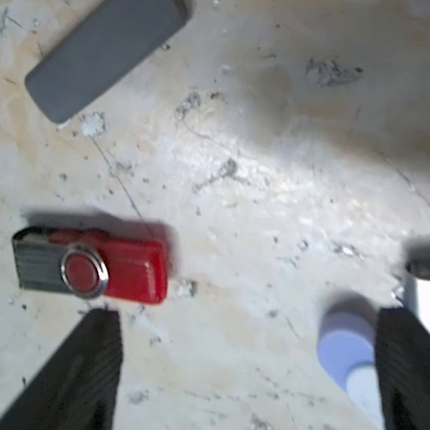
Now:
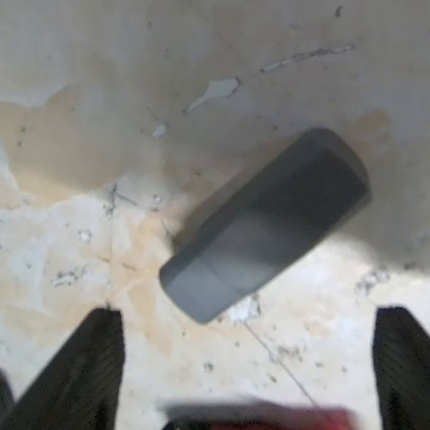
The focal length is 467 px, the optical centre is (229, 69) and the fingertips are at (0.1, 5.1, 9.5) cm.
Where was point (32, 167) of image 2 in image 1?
out of view
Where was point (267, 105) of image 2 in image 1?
out of view
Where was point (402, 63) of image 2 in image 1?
out of view
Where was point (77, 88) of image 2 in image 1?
out of view
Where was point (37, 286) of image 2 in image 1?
out of view
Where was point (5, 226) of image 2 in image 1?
out of view
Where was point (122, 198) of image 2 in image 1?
[10, 20]
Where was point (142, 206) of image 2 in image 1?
[25, 28]
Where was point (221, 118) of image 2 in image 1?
out of view
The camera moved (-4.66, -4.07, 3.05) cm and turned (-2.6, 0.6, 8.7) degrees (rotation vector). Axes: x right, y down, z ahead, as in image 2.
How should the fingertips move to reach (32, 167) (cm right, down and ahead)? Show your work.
In image 1: out of view, so can't triangulate
Depth by eye ≈ 12.0 cm
Right of the camera = (x - centre x) · depth / focal length = (32 - 229) · 12.0 / 467 = -5.1 cm
Down from the camera = (y - centre y) · depth / focal length = (167 - 69) · 12.0 / 467 = 2.5 cm
Offset = (right, down, depth) - fingertips = (-5.1, 2.5, 12.0) - (0.1, 5.1, 9.5) = (-5.2, -2.6, 2.5) cm
Between the fingers? no
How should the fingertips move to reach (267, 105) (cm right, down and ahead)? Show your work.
In image 1: out of view, so can't triangulate
Depth by eye ≈ 10.3 cm
Right of the camera = (x - centre x) · depth / focal length = (267 - 229) · 10.3 / 467 = 0.8 cm
Down from the camera = (y - centre y) · depth / focal length = (105 - 69) · 10.3 / 467 = 0.8 cm
Offset = (right, down, depth) - fingertips = (0.8, 0.8, 10.3) - (0.1, 5.1, 9.5) = (0.7, -4.3, 0.8) cm
Between the fingers? no
